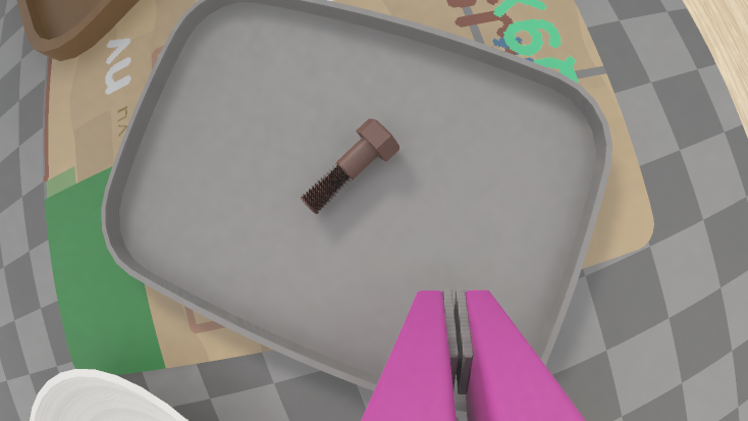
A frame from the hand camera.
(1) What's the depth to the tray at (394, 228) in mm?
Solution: 132
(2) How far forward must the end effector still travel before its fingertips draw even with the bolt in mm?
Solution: 34
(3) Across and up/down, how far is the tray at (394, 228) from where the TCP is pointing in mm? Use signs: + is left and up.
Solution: 17, 6
